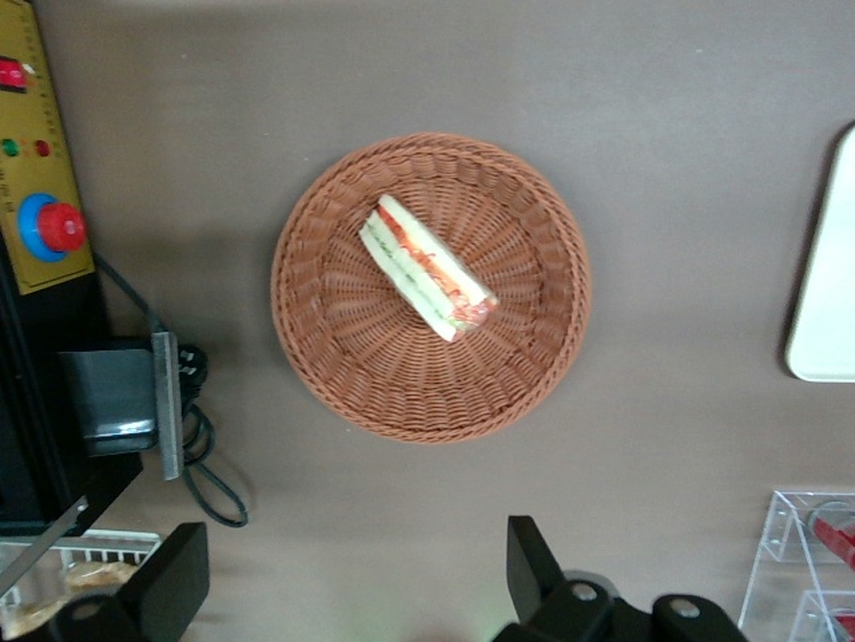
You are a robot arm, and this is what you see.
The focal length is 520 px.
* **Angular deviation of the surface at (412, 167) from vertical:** 31 degrees
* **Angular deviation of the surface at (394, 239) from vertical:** 42 degrees
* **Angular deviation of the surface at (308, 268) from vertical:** 33 degrees
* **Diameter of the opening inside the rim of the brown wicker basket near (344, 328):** 10.8 inches
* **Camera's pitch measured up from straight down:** 17 degrees
